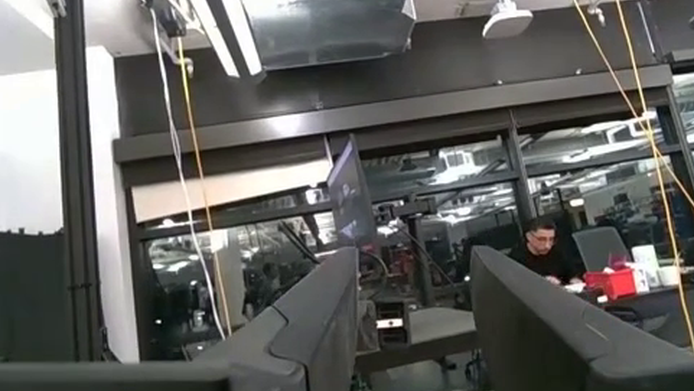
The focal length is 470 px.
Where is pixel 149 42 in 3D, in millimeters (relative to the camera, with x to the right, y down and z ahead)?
(-1608, -1251, 3862)

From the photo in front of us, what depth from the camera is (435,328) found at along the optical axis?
1.21 meters

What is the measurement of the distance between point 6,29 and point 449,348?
3300 millimetres

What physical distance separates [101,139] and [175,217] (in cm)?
83.2

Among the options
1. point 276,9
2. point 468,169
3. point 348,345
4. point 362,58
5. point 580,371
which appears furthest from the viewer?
point 468,169

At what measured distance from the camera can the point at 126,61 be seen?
403.6cm

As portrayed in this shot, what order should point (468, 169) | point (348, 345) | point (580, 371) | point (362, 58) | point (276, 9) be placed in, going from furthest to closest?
point (468, 169) → point (362, 58) → point (276, 9) → point (348, 345) → point (580, 371)

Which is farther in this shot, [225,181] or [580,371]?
[225,181]

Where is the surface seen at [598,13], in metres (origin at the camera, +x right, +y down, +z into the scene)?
(2.421, -1.752, 4.289)

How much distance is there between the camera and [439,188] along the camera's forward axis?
4.22 metres

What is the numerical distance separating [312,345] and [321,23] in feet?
11.14

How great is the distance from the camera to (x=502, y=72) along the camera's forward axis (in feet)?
13.66

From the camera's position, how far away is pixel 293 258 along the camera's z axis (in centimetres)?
389.0

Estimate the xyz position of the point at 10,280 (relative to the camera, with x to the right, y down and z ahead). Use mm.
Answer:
(-2126, 538, 3070)

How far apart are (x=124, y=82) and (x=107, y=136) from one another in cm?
50.6

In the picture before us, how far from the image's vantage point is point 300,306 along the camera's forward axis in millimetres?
74

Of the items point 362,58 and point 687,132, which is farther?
point 687,132

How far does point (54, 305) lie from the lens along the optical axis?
3186 mm

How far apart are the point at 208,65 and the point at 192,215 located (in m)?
1.30

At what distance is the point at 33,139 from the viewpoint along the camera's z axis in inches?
142.01

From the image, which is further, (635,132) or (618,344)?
(635,132)

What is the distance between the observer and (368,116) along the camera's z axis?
13.185ft

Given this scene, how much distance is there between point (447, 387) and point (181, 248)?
2391mm
